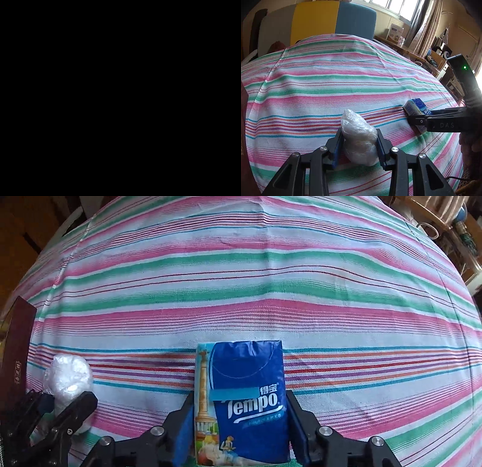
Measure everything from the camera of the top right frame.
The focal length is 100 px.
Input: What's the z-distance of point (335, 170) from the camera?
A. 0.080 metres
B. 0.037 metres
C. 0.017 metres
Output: A
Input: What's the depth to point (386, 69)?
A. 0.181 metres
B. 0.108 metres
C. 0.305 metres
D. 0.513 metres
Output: C
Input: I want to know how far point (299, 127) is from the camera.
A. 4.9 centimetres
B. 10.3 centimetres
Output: B
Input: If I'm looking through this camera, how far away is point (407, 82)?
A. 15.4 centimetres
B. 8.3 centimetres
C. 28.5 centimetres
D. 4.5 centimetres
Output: C
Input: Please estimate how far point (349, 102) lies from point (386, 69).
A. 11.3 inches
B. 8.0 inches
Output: B
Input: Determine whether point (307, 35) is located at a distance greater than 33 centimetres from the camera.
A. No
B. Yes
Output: B
